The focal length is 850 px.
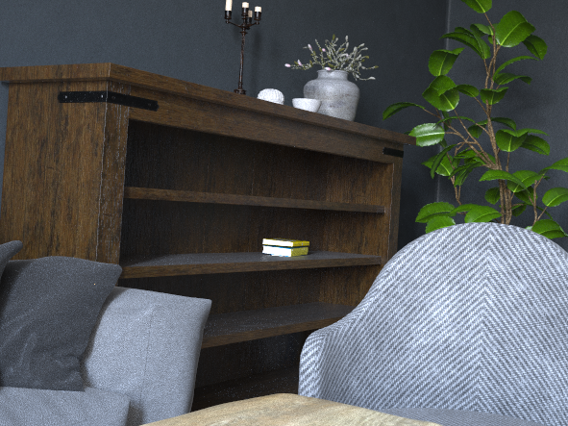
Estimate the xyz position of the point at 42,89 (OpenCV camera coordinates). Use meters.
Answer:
(-0.69, -0.35, 2.49)

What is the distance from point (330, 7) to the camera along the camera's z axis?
4.09m

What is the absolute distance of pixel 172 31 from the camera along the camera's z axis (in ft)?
10.4

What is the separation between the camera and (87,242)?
2.38 metres

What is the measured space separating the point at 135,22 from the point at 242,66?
0.47 metres

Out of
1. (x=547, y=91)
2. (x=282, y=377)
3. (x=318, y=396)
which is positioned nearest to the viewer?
(x=318, y=396)

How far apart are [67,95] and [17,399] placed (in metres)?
1.01

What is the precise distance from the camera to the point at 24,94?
254 centimetres

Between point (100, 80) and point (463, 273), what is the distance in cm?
115

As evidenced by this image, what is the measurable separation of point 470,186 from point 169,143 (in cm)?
252

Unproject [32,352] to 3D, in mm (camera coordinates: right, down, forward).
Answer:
(-512, 284, 1779)

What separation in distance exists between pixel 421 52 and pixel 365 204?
5.36ft

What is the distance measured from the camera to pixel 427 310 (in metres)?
1.84

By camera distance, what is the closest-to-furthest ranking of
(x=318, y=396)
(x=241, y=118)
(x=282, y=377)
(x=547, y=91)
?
1. (x=318, y=396)
2. (x=241, y=118)
3. (x=282, y=377)
4. (x=547, y=91)

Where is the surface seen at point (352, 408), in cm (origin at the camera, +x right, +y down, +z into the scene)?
(9, 27, 118)

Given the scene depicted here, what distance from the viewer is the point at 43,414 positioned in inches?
65.6

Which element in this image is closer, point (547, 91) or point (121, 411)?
point (121, 411)

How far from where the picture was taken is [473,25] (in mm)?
4244

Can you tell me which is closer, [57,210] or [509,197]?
[57,210]

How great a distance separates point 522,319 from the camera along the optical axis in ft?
5.88

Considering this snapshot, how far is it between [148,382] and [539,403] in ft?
2.75

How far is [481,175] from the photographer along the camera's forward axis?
5087 millimetres

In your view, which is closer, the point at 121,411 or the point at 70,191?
the point at 121,411
